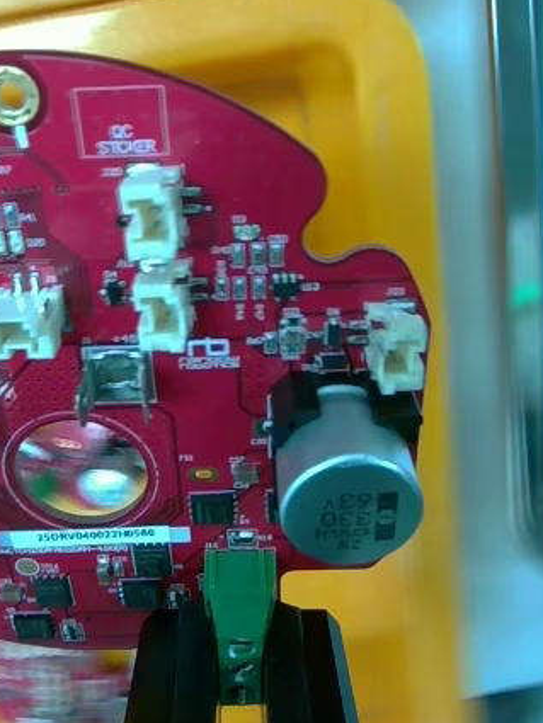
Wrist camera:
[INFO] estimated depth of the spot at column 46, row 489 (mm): 107
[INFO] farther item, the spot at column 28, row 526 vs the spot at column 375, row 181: spot at column 375, row 181
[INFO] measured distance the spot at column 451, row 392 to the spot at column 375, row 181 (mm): 110
